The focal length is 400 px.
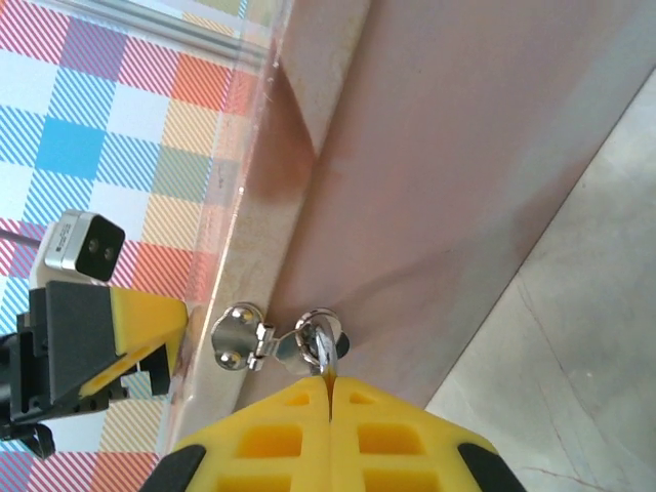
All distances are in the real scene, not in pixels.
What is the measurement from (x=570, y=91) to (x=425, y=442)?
85mm

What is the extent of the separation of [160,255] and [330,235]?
0.665 m

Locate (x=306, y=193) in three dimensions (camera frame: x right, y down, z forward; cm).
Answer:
(-0.4, -1.3, 9.5)

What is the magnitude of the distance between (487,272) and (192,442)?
91mm

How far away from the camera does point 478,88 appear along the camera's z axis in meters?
0.090

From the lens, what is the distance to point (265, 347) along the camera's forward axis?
0.363ft

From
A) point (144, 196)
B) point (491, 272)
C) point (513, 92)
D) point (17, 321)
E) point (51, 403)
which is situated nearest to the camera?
point (513, 92)

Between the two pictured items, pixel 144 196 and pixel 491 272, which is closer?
pixel 491 272

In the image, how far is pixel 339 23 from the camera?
3.07 inches

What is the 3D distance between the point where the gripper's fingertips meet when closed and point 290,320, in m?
0.027

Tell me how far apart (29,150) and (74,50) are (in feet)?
0.607

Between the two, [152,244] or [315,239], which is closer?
[315,239]

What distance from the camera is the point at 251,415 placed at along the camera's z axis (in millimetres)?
74

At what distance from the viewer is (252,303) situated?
0.352 ft

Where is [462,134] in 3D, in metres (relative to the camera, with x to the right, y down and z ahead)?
(0.033, -0.027, 0.095)

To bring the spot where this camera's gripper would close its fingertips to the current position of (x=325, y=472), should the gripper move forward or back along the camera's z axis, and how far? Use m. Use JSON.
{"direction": "back", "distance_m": 0.035}

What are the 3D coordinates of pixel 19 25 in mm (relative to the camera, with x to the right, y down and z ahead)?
(-488, -358, 644)

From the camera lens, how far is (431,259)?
112 mm

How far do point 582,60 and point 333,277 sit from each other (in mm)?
78

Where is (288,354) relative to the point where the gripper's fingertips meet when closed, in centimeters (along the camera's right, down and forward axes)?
(-1.1, -0.6, 1.8)

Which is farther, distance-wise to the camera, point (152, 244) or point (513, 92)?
point (152, 244)

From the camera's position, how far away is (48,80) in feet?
2.147

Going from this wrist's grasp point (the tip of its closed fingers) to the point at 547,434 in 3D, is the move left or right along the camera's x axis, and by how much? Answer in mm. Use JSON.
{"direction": "right", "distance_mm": 56}

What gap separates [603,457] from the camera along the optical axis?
0.088m

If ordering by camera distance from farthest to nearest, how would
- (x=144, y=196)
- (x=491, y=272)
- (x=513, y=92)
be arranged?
(x=144, y=196) → (x=491, y=272) → (x=513, y=92)

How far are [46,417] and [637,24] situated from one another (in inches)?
10.65

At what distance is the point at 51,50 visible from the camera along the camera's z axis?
65.8cm
